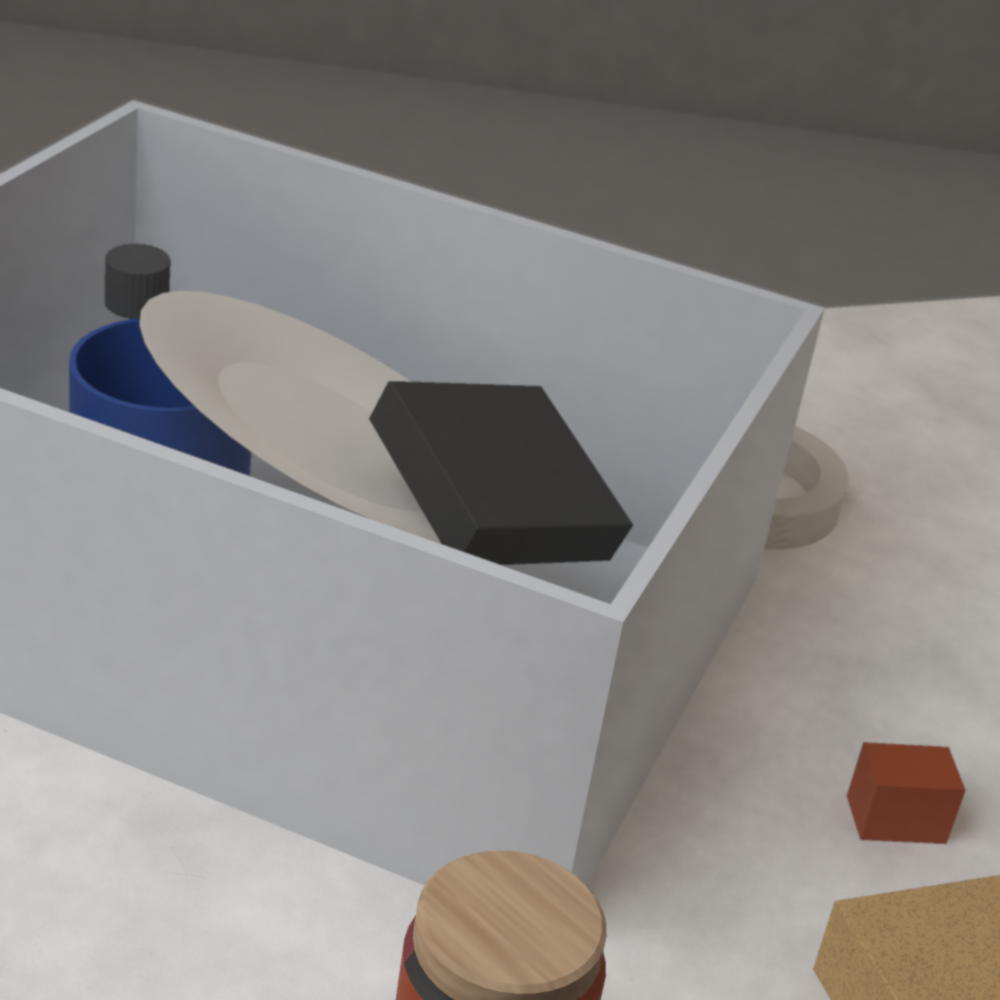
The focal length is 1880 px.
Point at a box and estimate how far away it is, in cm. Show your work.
Position in the image: (499, 472)
Edges: (436, 382), (556, 562)
Apparent span = √((556 - 436)² + (562 - 382)²) = 216 px
True span ≈ 10.1 cm
Distance = focal length × true span / apparent span = 1880 × 10.1 / 216 = 87.9 cm
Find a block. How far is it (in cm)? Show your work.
Position in the image: (905, 793)
Edges: (848, 790), (963, 796)
Apparent span = √((963 - 848)² + (796 - 790)²) = 115 px
True span ≈ 5.3 cm
Distance = focal length × true span / apparent span = 1880 × 5.3 / 115 = 86.6 cm
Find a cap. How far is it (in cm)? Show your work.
Position in the image: (135, 278)
Edges: (136, 319), (138, 243)
Apparent span = √((138 - 136)² + (319 - 243)²) = 76 px
True span ≈ 4.0 cm
Distance = focal length × true span / apparent span = 1880 × 4.0 / 76 = 98.9 cm
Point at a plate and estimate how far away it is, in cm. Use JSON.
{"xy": [285, 397], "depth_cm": 90.4}
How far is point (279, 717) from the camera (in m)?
0.794
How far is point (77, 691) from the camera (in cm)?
83.7
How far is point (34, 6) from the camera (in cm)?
320.4
